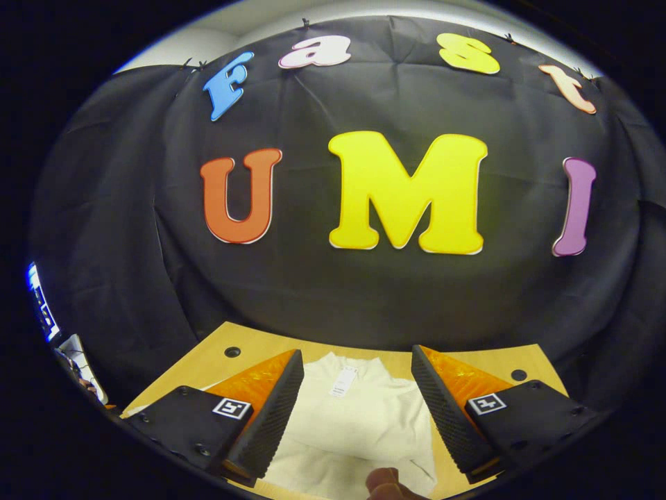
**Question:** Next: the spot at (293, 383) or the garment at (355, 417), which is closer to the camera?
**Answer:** The spot at (293, 383) sits closer.

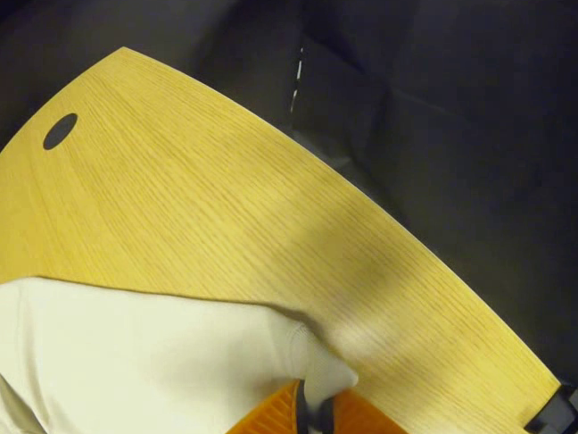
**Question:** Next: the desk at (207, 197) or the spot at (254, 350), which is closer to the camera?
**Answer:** The spot at (254, 350) sits closer.

